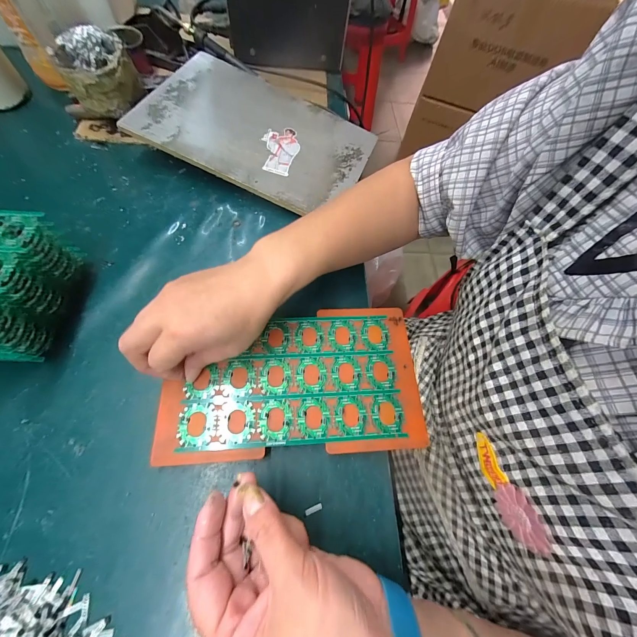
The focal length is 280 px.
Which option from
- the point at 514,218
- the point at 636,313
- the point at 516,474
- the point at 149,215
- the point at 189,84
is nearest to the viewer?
the point at 636,313

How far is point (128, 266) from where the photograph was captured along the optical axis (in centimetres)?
32.4

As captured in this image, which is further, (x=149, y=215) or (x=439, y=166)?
(x=149, y=215)

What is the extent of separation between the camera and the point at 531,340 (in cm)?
17.7

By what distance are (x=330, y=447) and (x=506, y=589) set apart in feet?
0.621

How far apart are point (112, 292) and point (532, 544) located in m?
0.421

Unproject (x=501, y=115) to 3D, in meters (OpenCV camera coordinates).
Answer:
(0.142, -0.157, 0.220)

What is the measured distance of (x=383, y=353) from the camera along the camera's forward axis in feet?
0.942

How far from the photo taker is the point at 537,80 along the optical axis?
210 mm

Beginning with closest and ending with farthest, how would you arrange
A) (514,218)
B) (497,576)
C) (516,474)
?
(516,474)
(514,218)
(497,576)

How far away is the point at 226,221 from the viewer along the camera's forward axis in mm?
363

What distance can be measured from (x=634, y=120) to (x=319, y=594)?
300 millimetres

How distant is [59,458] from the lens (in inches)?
9.58

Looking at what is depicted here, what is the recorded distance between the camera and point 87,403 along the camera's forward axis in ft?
0.863

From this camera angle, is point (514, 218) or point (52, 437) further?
point (52, 437)

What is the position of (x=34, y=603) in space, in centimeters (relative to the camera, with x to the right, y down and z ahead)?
(-20.3, 20.3, 20.2)

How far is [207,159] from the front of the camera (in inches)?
14.23

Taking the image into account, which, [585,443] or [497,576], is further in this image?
[497,576]

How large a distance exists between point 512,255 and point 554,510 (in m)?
0.169

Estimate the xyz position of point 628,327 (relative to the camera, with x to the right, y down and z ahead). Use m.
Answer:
(0.152, 0.004, 0.139)

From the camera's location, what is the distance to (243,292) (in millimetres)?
220

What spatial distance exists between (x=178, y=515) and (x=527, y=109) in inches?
16.46
